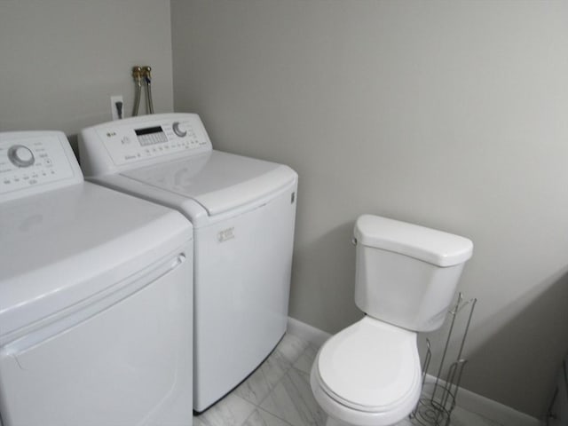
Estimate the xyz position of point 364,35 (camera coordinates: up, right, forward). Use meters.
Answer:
(0.67, 0.31, 1.60)

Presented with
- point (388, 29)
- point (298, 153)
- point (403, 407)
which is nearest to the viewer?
point (403, 407)

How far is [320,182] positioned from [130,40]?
104 cm

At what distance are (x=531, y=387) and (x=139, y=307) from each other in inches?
60.6

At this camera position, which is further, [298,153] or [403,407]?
[298,153]

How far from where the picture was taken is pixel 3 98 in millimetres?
1434

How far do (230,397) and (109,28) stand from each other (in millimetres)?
1624

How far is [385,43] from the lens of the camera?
1568 millimetres

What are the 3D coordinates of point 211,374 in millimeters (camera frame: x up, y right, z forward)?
(-623, -278, 1614)

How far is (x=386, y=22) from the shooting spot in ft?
5.08

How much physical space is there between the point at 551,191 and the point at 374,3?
0.92 meters

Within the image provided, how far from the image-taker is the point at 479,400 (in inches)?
70.1

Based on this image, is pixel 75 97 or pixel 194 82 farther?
pixel 194 82

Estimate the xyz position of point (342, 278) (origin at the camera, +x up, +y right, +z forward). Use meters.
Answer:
(-0.30, 0.27, 1.95)

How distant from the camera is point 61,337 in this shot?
36.4 inches

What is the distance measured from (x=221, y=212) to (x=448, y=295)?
894 mm

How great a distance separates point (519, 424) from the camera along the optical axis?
1.72 metres

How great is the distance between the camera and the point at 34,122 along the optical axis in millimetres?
1548

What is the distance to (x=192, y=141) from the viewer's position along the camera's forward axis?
1.91 meters

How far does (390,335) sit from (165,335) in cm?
83

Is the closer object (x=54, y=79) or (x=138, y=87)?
(x=54, y=79)

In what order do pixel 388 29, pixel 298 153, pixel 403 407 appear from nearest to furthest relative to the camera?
pixel 403 407 → pixel 388 29 → pixel 298 153

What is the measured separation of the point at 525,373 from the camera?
166 cm
